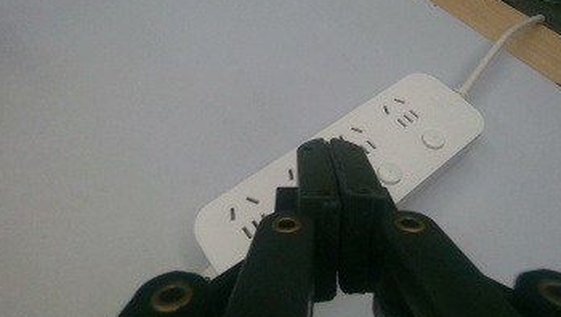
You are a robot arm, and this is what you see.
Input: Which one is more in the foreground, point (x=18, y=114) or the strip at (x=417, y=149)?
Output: the strip at (x=417, y=149)
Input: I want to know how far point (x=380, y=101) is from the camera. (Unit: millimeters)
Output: roughly 241 millimeters
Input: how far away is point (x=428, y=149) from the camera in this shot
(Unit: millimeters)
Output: roughly 221 millimeters
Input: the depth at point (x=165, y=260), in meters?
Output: roughly 0.217 meters
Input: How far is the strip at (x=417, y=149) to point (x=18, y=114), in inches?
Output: roughly 11.7 inches
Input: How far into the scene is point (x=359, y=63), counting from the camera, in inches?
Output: roughly 12.0 inches
